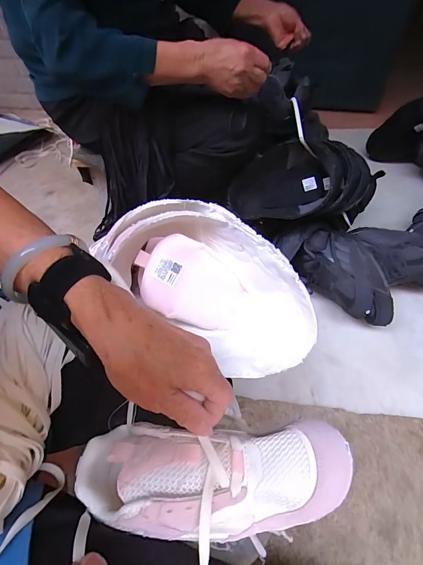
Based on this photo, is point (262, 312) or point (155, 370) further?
point (262, 312)

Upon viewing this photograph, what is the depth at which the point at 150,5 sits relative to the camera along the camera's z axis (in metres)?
0.619

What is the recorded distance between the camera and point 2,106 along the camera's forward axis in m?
1.433

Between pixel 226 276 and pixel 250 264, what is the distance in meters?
0.030

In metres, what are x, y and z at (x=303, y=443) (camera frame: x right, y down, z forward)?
(0.071, 0.123, 0.241)

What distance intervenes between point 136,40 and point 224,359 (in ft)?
1.717

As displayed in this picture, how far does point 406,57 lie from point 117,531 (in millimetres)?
1555

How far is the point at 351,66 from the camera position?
108.0 centimetres

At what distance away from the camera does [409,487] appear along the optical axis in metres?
0.536

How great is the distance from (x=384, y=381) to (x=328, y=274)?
9.49 inches

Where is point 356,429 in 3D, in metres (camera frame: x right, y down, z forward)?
(0.270, 0.275, 0.586)

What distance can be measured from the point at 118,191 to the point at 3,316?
1.707ft

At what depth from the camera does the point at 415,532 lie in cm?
50.1

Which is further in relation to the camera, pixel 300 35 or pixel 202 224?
pixel 300 35

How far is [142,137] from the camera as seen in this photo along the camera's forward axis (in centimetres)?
62.5

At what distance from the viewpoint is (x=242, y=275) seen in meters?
0.315

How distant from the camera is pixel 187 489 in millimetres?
237

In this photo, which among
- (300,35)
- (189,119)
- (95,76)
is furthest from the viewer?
(300,35)

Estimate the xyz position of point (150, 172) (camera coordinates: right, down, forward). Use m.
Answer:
(-0.136, -0.246, 0.702)

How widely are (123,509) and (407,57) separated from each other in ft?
5.058

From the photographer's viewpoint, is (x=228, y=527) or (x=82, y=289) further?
(x=228, y=527)

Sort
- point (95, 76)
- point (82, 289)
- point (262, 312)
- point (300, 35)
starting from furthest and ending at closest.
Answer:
point (300, 35) → point (95, 76) → point (262, 312) → point (82, 289)

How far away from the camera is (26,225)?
8.91 inches
